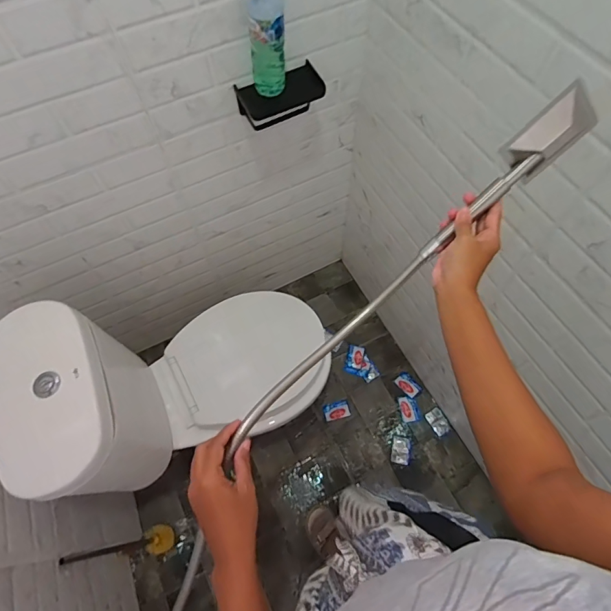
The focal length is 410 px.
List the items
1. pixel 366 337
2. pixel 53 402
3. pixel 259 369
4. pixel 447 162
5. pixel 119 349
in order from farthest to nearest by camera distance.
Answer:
pixel 366 337, pixel 259 369, pixel 119 349, pixel 447 162, pixel 53 402

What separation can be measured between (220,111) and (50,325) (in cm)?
55.3

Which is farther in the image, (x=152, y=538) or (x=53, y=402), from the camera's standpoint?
(x=152, y=538)

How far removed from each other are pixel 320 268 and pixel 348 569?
1.267m

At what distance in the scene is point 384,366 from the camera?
58.94 inches

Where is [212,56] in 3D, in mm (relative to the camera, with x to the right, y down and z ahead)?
(-178, -476, 780)

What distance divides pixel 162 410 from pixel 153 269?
42.4 cm

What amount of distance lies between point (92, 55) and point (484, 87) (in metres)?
0.655

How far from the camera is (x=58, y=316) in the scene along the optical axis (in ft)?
2.566

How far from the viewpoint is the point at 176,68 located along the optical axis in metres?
0.771

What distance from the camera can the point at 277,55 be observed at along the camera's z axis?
0.793 metres

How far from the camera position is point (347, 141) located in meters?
1.135

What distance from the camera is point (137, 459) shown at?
35.88 inches

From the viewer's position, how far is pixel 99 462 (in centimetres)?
69.0

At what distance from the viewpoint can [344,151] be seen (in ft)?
3.838

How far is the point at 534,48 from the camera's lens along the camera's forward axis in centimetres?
56.7

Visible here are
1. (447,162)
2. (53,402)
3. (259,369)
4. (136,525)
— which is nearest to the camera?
(53,402)

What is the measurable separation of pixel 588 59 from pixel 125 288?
3.844ft

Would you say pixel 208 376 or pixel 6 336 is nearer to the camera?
pixel 6 336

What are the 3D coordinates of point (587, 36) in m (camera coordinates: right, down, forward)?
(0.344, -0.329, 0.498)

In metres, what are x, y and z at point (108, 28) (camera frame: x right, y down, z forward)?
(-0.321, -0.451, 0.664)

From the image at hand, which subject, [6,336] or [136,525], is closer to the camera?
[6,336]

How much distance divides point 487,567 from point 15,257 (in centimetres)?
106.1
